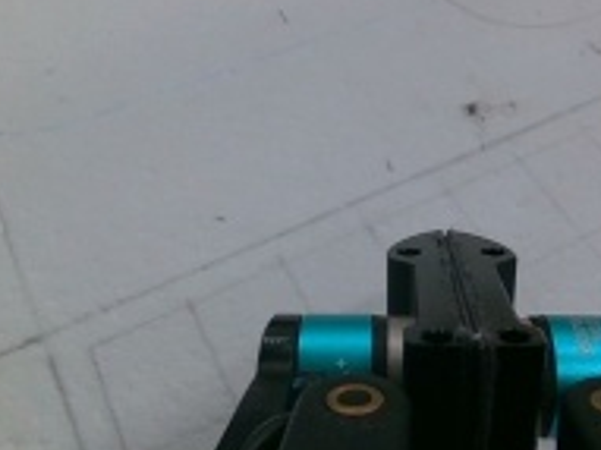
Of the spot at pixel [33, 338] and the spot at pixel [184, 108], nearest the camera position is the spot at pixel [33, 338].
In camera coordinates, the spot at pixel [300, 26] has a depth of 18.4 centimeters.
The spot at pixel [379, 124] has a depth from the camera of 16.3 centimeters.
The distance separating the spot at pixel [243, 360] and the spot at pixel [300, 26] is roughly 9.5 centimeters.
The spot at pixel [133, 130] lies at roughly 16.5 centimeters from the camera.
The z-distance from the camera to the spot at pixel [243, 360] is 12.9 centimeters.
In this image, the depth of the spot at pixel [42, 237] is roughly 14.8 centimeters.
